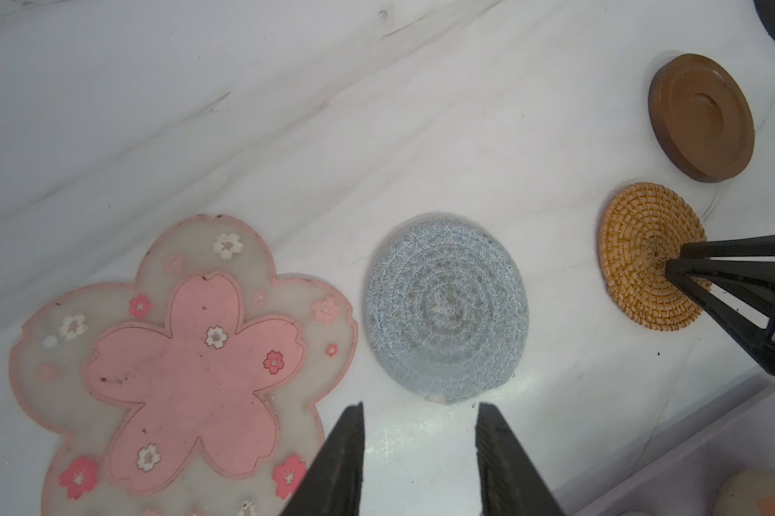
Which side edge of the image, left or right, would the outer pink flower coaster at 178,371 reach first if pushed sideways along the shortest route out? Format: JSON
Answer: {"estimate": "left"}
Scanning the photo from its right edge to its left, does the centre come before or after the outer pink flower coaster at 178,371? Format: JSON
Answer: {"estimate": "before"}
